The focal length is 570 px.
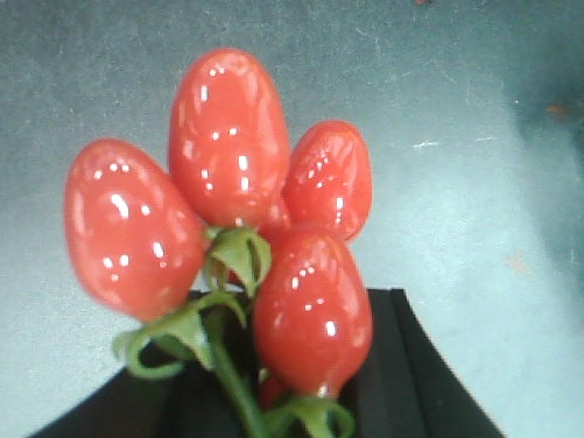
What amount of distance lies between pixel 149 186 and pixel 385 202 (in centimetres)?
23.9

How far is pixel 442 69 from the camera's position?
32.2 cm

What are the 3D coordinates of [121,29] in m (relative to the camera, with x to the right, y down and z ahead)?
(-0.090, -0.100, 0.299)

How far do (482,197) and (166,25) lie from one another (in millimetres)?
196

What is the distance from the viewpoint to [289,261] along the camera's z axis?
85 millimetres

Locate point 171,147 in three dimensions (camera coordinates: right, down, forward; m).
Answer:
(-0.019, -0.011, 0.091)

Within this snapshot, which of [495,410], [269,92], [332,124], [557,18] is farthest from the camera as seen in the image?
[557,18]

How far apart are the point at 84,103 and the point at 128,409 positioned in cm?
25.0

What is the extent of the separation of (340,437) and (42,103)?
0.267 m

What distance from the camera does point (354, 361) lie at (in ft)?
0.275

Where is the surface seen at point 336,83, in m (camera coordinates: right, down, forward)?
(0.024, -0.075, 0.314)

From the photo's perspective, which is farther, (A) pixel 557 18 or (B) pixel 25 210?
(A) pixel 557 18

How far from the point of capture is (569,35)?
334mm

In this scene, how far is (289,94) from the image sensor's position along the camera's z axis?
1.014 feet

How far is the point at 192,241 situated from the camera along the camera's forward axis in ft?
0.282

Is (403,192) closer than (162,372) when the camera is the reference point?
No

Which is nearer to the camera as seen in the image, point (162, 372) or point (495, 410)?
point (162, 372)

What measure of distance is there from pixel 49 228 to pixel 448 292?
20.9 cm

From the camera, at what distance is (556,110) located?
1.080ft

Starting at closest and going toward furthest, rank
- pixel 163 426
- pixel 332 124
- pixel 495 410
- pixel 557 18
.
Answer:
pixel 163 426 < pixel 332 124 < pixel 495 410 < pixel 557 18

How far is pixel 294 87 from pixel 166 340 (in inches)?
9.65

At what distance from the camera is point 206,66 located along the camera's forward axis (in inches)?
3.68

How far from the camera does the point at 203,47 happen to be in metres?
0.304
